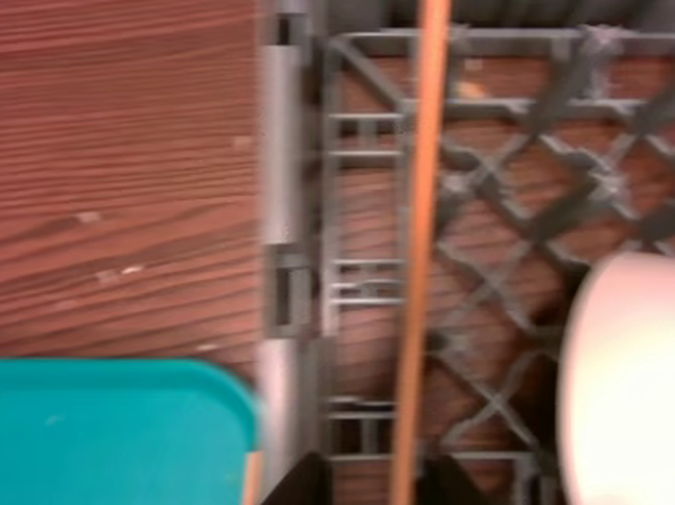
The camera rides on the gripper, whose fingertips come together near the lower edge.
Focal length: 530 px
<question>What's the distance from the claw tips to the teal tray at (54, 466)? Answer in centimeters.</question>
<answer>22.8 centimeters</answer>
<question>What is the Euclidean distance from the gripper fingertips to the pale pink bowl at (674, 455)? Answer in centimeters.</question>
<answer>10.2 centimeters</answer>
